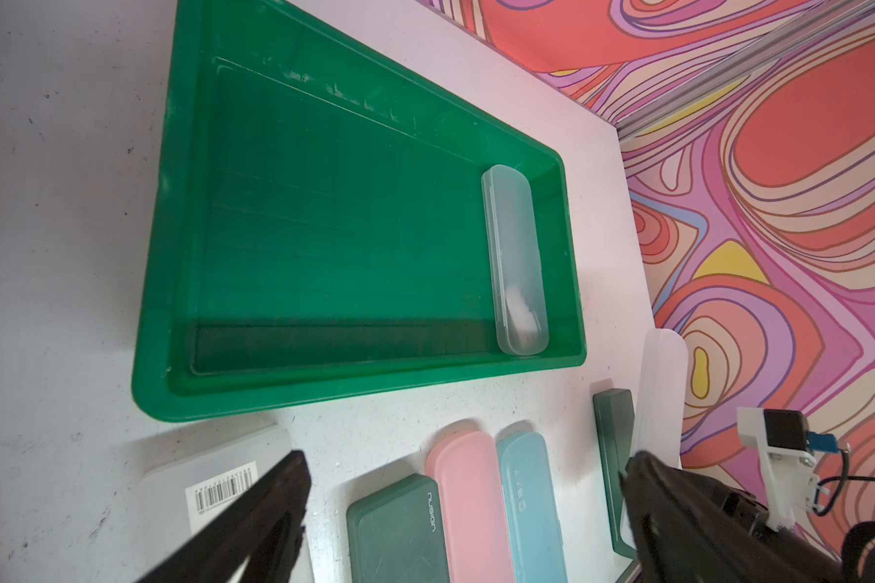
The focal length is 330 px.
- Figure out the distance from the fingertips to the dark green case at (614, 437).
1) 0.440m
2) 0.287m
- 1) 0.440m
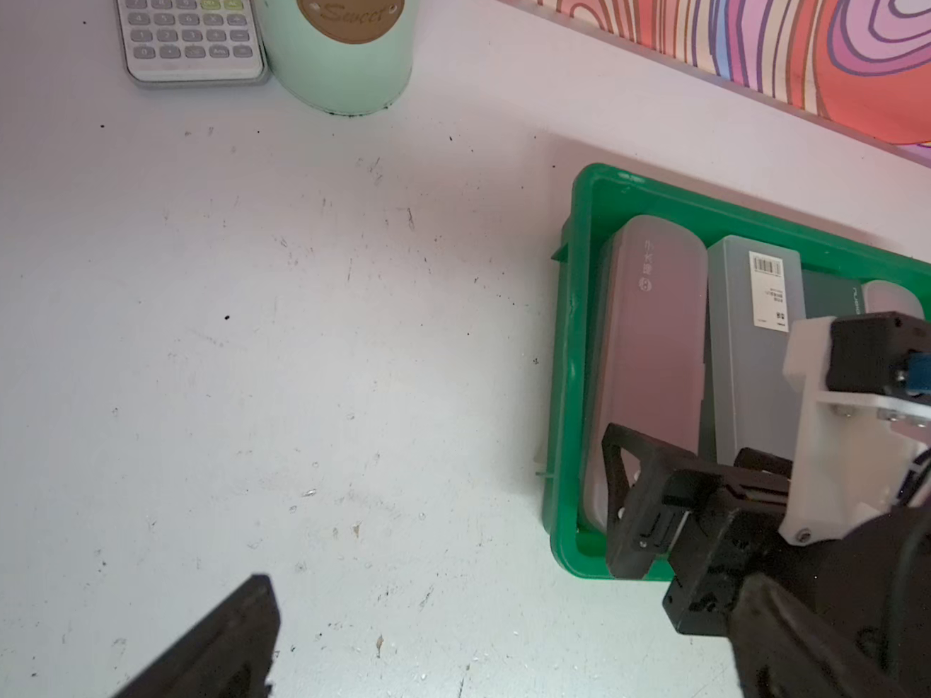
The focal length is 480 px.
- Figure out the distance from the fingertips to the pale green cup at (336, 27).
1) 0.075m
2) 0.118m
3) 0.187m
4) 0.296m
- 4) 0.296m
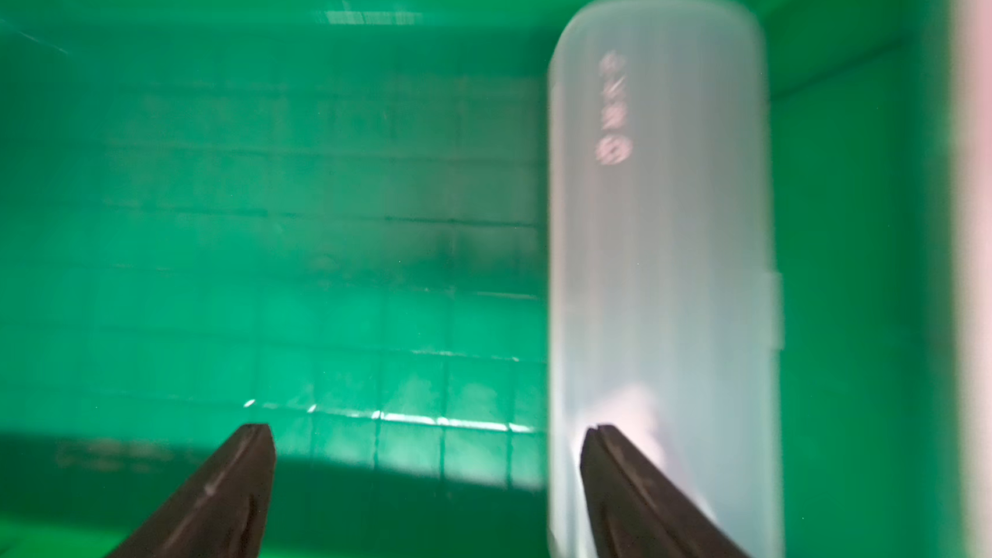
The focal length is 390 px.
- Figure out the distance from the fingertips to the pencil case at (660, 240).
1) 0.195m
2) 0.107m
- 2) 0.107m
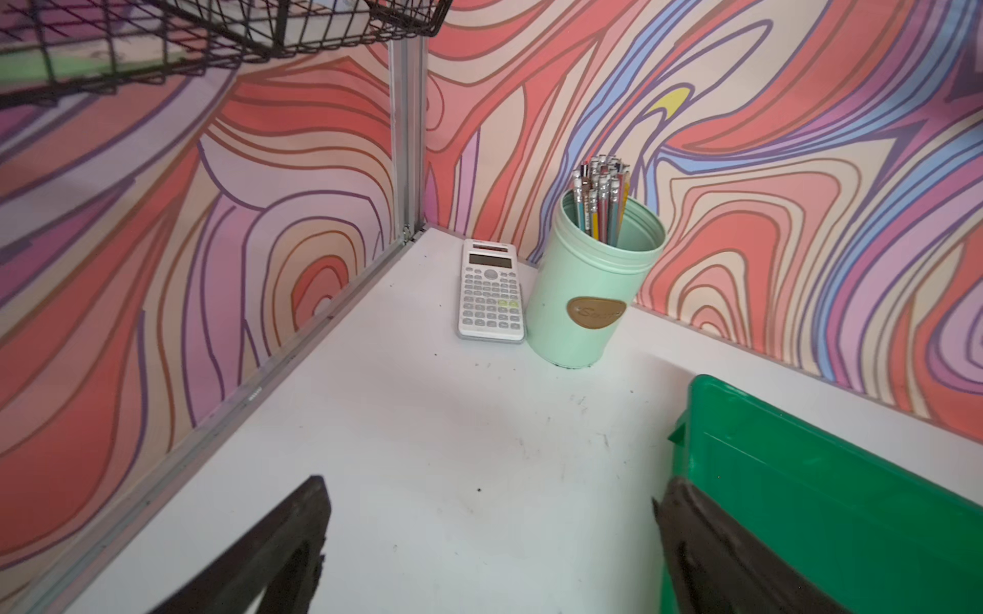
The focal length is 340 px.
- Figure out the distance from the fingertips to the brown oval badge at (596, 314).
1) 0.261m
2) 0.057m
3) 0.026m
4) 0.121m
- 1) 0.261m
